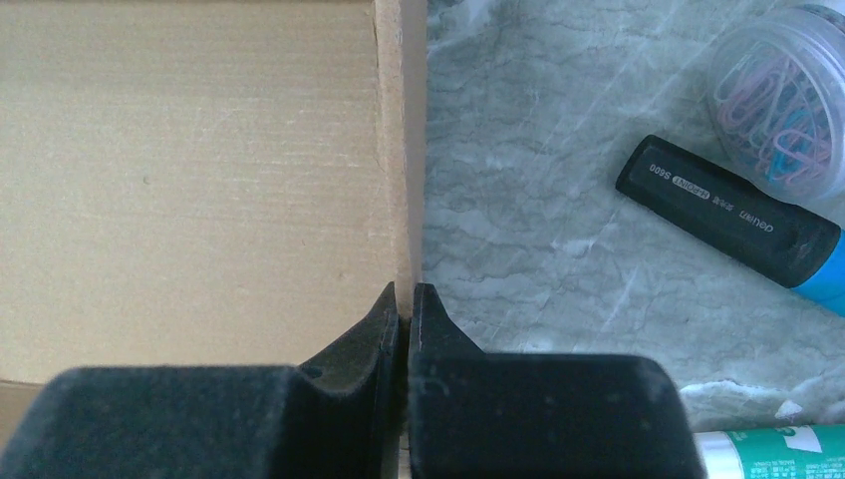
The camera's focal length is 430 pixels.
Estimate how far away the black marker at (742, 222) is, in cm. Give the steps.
Real span: about 2.5 cm
Endpoints: (727, 253), (758, 191)
Span in the image = sqrt((758 - 727)^2 + (253 - 191)^2) = 69 px
Depth = focal length * real span / span in the image = 430 * 2.5 / 69 = 15.6 cm
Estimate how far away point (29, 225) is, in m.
0.195
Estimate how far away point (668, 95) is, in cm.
16.6
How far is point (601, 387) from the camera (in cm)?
3.2
